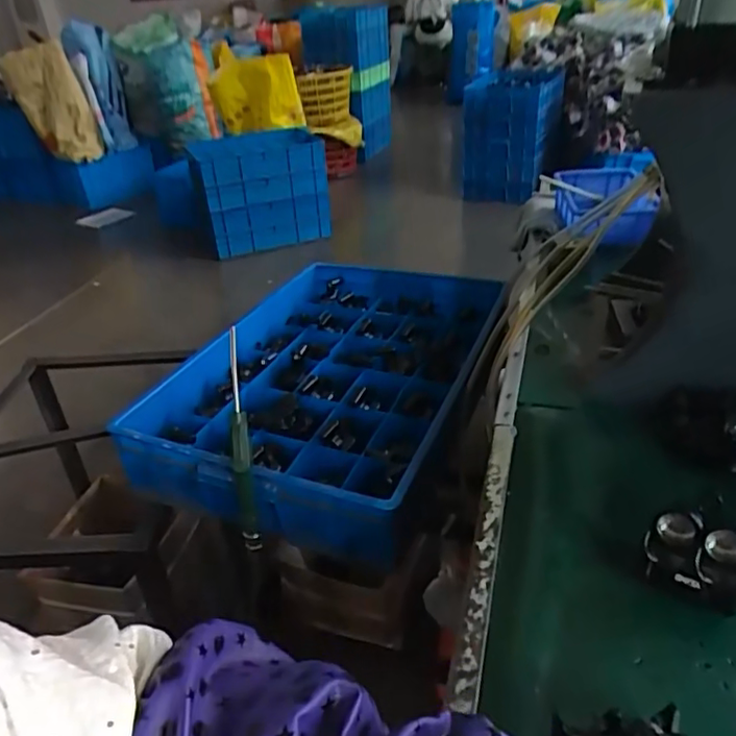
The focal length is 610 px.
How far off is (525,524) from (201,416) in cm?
54.2

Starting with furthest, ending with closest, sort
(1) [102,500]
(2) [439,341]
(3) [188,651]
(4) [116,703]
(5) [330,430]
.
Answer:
1. (1) [102,500]
2. (2) [439,341]
3. (5) [330,430]
4. (3) [188,651]
5. (4) [116,703]

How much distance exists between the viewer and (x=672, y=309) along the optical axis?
1.934 feet

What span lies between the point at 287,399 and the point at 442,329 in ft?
0.94

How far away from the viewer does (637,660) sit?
39.5cm

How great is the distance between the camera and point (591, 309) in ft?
2.68

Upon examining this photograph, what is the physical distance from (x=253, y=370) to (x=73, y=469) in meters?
0.67

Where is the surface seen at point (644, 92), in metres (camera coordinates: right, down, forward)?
(0.229, -0.228, 0.504)

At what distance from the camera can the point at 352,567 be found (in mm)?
1068

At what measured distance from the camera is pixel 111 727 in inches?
9.19

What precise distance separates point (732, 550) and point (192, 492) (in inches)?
24.13

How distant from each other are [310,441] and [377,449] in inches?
3.70

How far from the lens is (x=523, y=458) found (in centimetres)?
56.9

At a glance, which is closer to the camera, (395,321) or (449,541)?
(449,541)

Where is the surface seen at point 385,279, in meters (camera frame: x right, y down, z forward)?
(0.035, -0.181, 1.252)

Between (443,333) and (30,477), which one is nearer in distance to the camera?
(443,333)

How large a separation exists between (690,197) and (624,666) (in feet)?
1.32

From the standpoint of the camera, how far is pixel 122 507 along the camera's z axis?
136.5 cm

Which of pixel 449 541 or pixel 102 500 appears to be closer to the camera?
pixel 449 541

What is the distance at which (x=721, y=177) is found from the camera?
1.747 ft

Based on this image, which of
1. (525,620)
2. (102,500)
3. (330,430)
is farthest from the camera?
(102,500)

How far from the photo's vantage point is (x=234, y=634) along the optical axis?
0.30 metres

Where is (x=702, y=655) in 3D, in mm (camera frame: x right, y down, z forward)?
(213, 183, 388)
